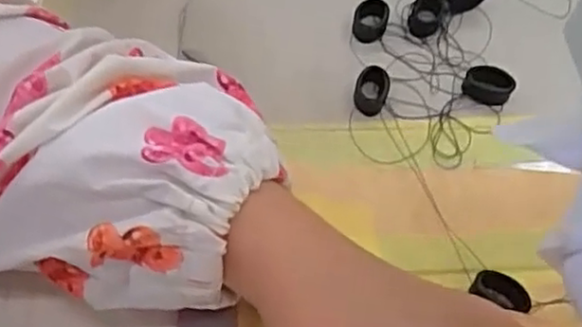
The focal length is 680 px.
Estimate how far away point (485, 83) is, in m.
0.29
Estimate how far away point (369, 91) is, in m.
0.30
